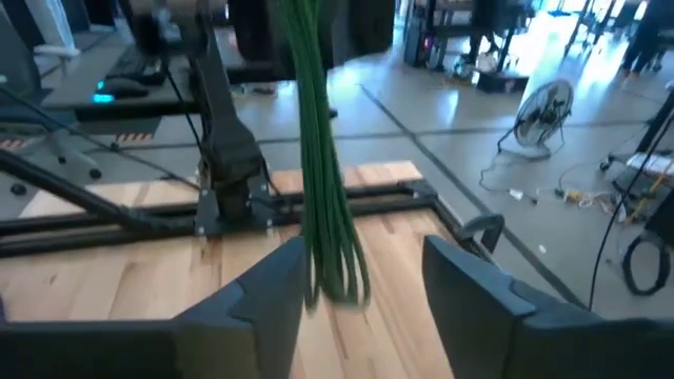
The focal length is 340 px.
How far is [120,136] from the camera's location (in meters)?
2.675

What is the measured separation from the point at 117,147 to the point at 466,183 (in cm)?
255.4

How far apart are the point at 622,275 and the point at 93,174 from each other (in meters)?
3.067

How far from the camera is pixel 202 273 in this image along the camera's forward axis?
0.494m

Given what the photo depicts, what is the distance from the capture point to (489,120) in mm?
3355

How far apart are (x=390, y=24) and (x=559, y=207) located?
247.2 cm

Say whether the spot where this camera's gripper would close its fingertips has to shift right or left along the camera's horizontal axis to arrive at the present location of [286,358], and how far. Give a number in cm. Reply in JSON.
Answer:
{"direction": "left", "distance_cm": 2.2}

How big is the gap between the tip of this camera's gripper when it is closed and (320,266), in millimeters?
20

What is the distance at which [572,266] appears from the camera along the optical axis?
5.689ft

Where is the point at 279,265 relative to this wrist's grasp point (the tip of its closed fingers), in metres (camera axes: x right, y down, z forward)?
(-0.023, -0.001, -0.028)

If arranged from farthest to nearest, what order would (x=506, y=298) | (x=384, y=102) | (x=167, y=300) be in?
(x=384, y=102) > (x=167, y=300) > (x=506, y=298)

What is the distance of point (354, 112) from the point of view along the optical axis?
132.89 inches

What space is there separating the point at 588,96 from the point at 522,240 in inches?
128.29

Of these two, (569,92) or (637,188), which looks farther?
(569,92)

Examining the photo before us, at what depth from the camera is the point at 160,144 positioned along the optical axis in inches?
102.48

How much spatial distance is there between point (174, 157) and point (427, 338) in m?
2.442

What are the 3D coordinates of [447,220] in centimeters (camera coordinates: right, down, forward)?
(20.2, 5.2, 61.2)

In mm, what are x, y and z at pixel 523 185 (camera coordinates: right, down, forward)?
(1325, -40, 2372)

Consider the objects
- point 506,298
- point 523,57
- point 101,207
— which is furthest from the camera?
point 523,57

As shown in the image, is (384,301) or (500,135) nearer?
(384,301)

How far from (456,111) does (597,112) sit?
5.142 ft

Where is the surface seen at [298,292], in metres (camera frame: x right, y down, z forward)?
(-0.009, 0.026, 0.088)

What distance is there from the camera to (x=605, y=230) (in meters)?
1.995

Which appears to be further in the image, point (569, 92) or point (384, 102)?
point (384, 102)

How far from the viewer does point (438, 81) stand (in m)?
4.371

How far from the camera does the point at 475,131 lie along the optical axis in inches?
122.81

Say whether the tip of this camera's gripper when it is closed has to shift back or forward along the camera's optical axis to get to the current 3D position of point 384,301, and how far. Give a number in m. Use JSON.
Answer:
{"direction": "forward", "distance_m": 0.363}
